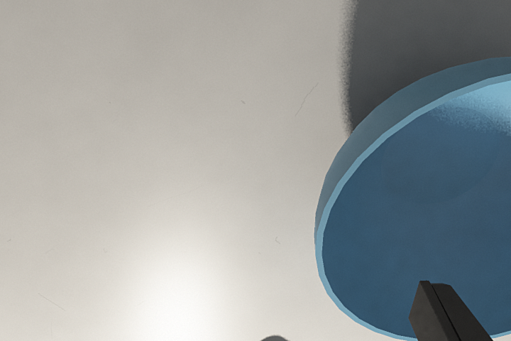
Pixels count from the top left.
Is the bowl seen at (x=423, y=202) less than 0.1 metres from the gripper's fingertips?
No.
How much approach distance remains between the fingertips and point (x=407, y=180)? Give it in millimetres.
175 millimetres ahead.
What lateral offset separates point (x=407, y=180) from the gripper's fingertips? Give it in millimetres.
Should be 115 millimetres right.
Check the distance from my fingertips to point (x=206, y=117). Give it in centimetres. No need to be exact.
About 18 centimetres straight-line.
